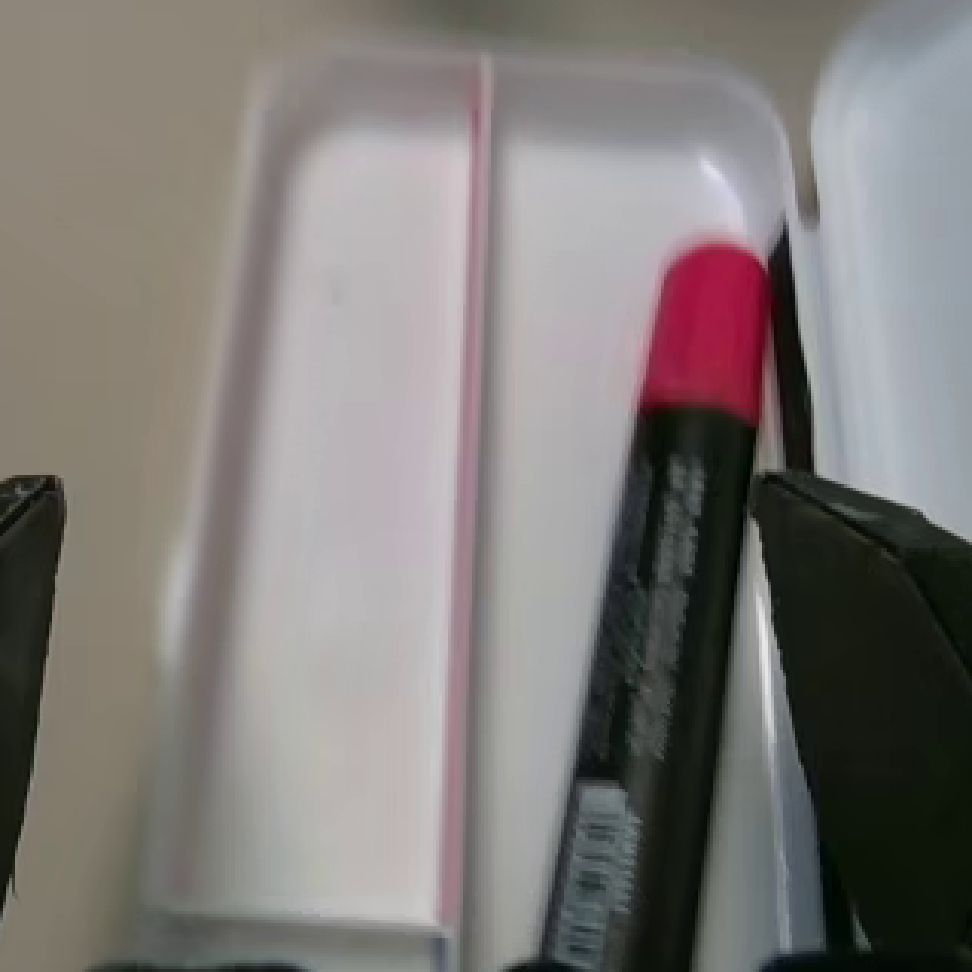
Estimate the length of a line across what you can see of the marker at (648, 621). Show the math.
Actual span ≈ 1.6 cm
Edge pixels: (600, 615), (730, 632)
Apparent span = √((730 − 600)² + (632 − 615)²) = 131 px
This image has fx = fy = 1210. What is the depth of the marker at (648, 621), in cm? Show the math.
Depth = focal length × actual span ÷ apparent span = 1210 × 1.6 ÷ 131 = 14.8 cm
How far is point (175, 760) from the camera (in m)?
0.160
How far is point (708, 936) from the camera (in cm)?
14.9
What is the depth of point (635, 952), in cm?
13.6
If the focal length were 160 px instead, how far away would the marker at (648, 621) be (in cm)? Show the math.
Depth = focal length × actual span ÷ apparent span = 160 × 1.6 ÷ 131 = 2.0 cm
